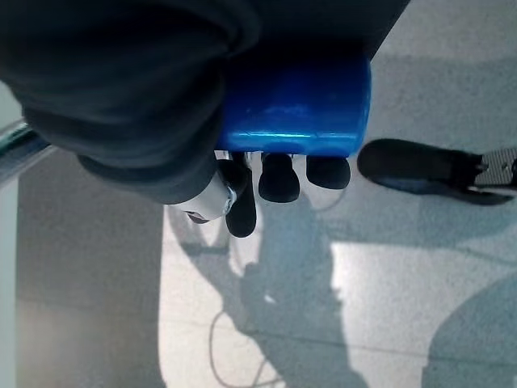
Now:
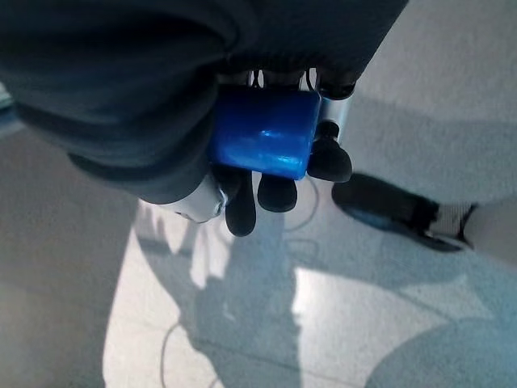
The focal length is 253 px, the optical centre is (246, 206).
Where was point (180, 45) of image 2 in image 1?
on the gripper
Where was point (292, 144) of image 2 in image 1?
moved
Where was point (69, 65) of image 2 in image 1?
on the gripper
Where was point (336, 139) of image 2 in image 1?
moved
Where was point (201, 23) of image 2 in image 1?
on the gripper
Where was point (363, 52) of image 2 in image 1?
on the gripper
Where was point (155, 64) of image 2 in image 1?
on the gripper
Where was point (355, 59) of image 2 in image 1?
on the gripper
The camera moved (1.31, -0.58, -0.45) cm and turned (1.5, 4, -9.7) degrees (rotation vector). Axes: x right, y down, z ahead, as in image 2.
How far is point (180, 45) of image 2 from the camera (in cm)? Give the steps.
In image 1: it moves with the camera, so can't triangulate
Estimated depth: about 4.9 cm
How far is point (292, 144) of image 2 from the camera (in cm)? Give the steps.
In image 1: it moved, so can't triangulate
Estimated depth: about 8.9 cm
